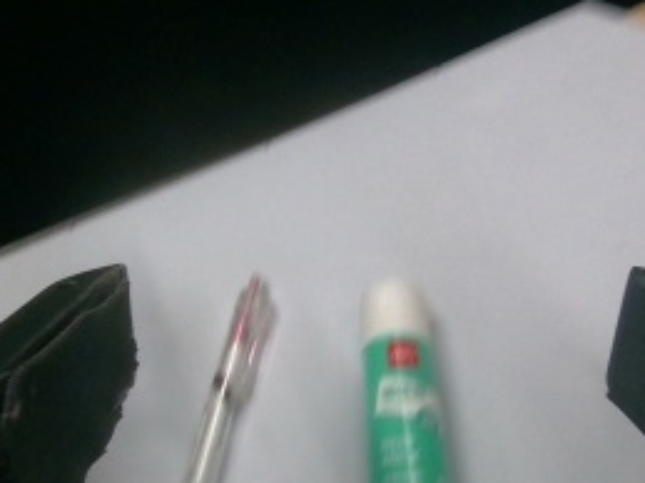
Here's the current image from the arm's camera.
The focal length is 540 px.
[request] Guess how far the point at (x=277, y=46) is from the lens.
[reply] 0.850 m
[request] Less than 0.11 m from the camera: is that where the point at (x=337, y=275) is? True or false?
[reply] False
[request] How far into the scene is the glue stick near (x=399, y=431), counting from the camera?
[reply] 0.163 m
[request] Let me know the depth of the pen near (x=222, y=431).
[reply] 0.197 m
